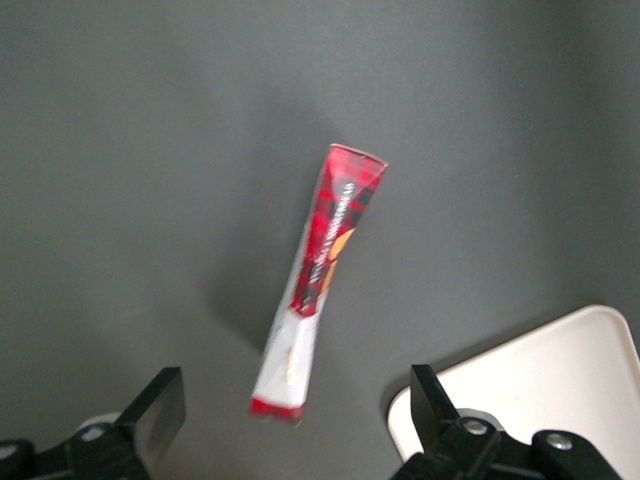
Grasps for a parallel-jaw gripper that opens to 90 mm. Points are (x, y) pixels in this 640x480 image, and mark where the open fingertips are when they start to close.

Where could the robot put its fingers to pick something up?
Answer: [[275, 277], [335, 295]]

